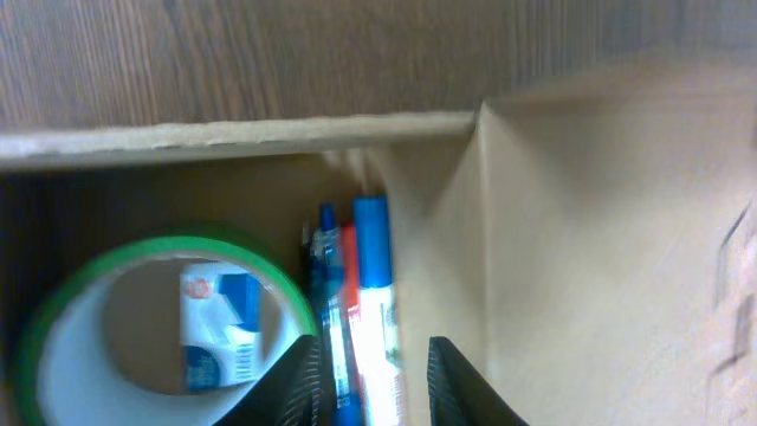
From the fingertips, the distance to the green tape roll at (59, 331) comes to 103mm.
